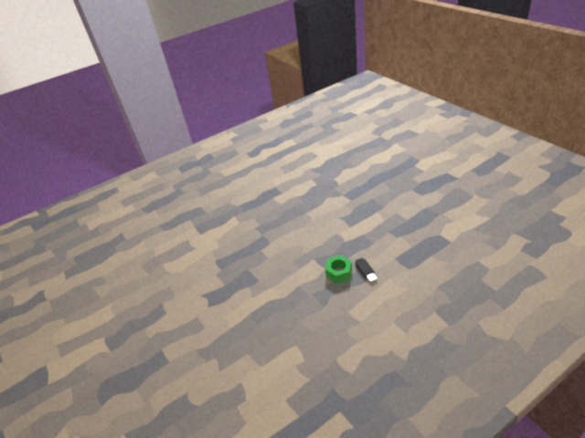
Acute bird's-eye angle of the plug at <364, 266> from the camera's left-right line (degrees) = 68 degrees
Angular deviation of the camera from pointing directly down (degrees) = 49 degrees
